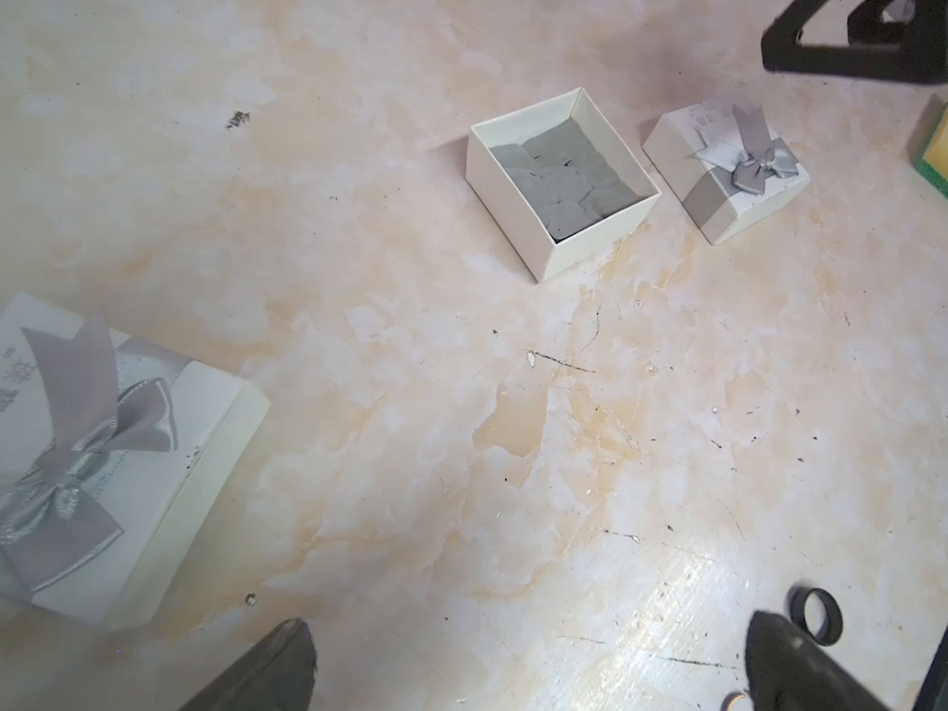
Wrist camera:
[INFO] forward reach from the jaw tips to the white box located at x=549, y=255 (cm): 16.4
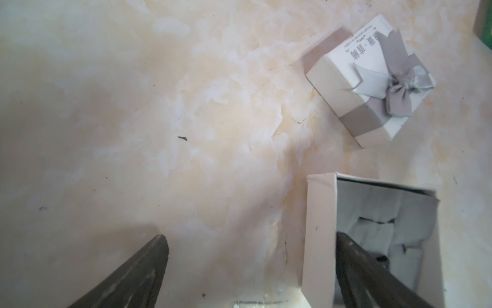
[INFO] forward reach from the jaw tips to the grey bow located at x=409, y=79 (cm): 7.4
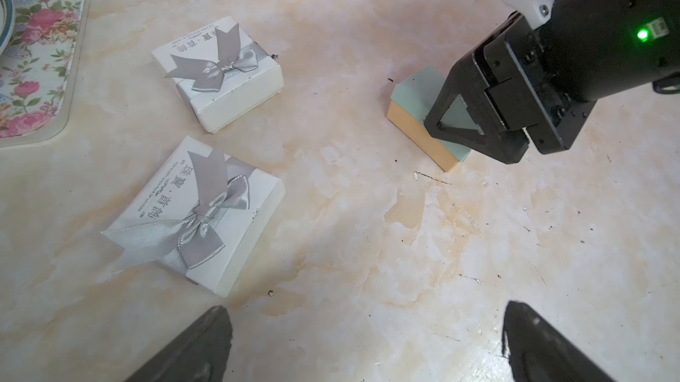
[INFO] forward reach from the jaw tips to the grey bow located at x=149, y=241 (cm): 6.2
